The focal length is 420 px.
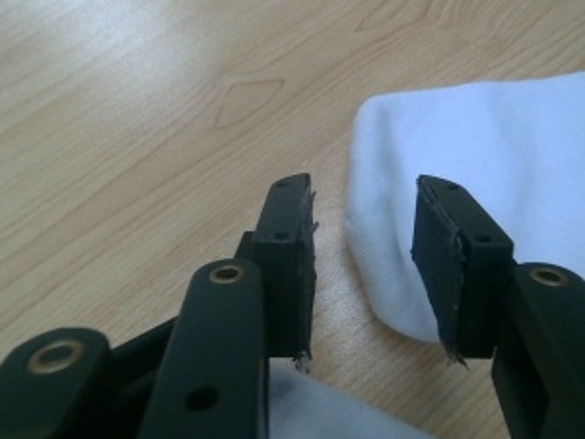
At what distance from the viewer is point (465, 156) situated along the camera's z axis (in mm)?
137

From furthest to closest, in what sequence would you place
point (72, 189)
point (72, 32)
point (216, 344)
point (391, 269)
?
point (72, 32) > point (72, 189) > point (391, 269) > point (216, 344)

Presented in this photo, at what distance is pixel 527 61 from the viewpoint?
152 millimetres

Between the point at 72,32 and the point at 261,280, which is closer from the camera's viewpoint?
the point at 261,280

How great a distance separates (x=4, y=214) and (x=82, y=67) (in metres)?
0.063

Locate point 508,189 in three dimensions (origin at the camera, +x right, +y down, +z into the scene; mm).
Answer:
(71, -10, 131)

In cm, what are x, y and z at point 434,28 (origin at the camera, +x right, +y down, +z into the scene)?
(5.6, -7.6, 16.2)

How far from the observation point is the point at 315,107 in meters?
0.152

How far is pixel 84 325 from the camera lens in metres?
0.127

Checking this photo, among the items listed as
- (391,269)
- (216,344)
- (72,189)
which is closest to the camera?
(216,344)

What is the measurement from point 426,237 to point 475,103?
0.075 meters

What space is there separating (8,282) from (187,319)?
98mm

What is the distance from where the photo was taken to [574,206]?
4.97 inches

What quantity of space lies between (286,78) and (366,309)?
9.0cm

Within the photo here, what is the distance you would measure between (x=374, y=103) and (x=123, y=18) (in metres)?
0.110

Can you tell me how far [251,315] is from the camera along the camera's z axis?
0.066 meters

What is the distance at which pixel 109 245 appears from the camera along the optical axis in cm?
13.7

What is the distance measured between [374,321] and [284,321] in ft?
0.147

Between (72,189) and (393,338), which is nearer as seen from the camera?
(393,338)

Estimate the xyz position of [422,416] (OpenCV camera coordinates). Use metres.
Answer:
(0.034, 0.052, 0.107)

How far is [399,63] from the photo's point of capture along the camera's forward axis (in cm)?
15.7

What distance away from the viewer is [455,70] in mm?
153

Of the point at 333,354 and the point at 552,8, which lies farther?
the point at 552,8
